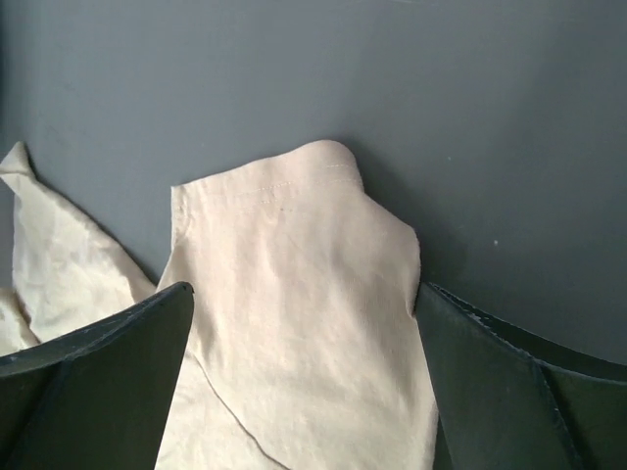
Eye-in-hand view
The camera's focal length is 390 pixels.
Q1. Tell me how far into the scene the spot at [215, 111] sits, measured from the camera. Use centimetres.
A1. 22.4 centimetres

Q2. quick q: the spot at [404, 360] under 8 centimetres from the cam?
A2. no

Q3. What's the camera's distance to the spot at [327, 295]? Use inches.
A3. 7.1 inches

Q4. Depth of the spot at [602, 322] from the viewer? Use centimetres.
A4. 11.4 centimetres

